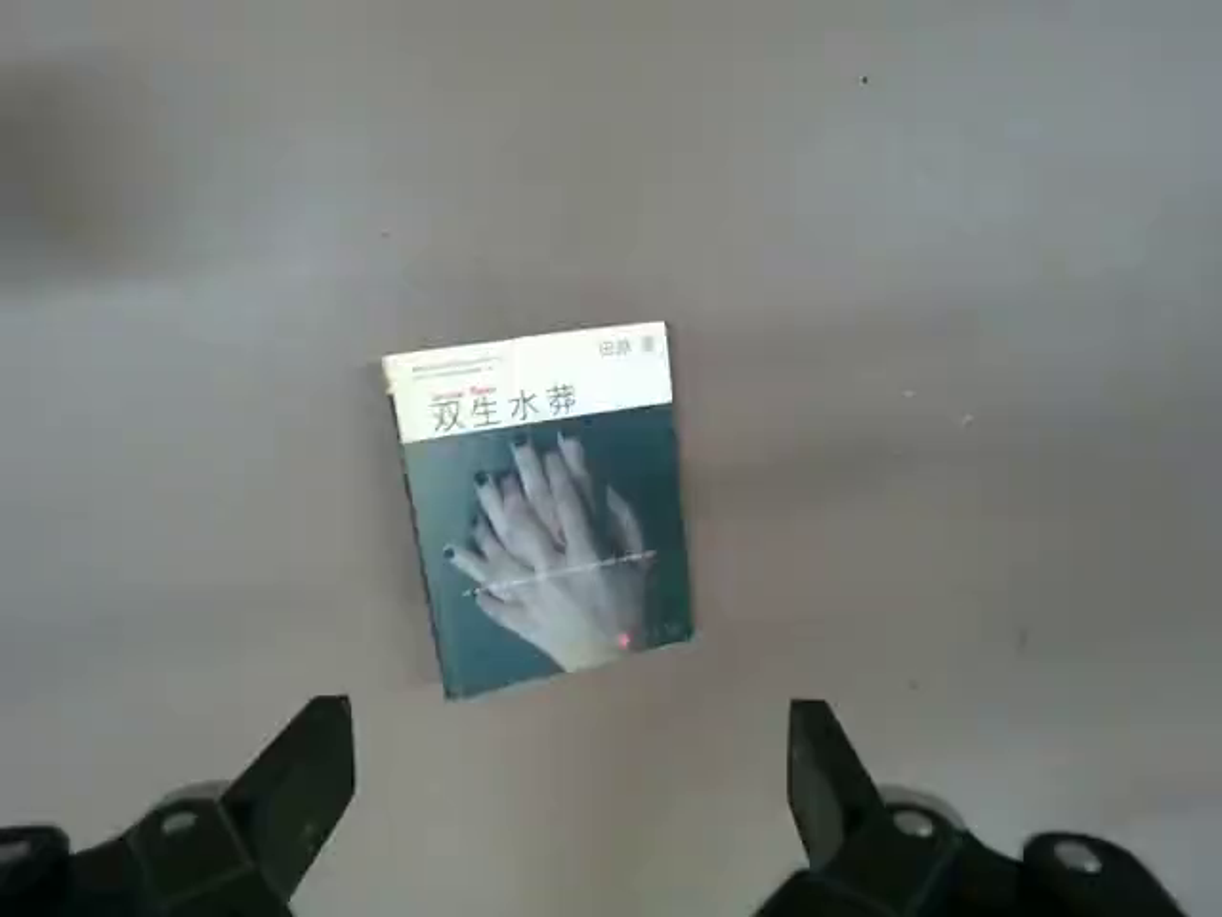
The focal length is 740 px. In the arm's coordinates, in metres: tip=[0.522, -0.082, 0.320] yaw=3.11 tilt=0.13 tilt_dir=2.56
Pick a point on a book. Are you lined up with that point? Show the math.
Book: pixel (545, 505)
Where the gripper would land: (554, 458)
Gap right in the picture ≈ -0.006 m
Gap up in the picture ≈ -0.028 m
Picture right, in the arm's axes = (cos(yaw), sin(yaw)) = (cos(3.11), sin(3.11)) = (-1.000, 0.032)
Picture up, in the arm's axes = (-sin(yaw), cos(yaw)) = (-0.032, -1.000)
Move = gap right × picture right + gap up × picture up = -0.006 × (-1.000, 0.032) + (-0.028) × (-0.032, -1.000) = (0.007, 0.028) m
Target = tip + move = (0.522, -0.082) + (0.007, 0.028) = (0.529, -0.054) m
Length of the move = √(0.007² + 0.028²) = 0.029 m
Lined up (within 0.02 m)? 0.029 ≥ 0.02, so no
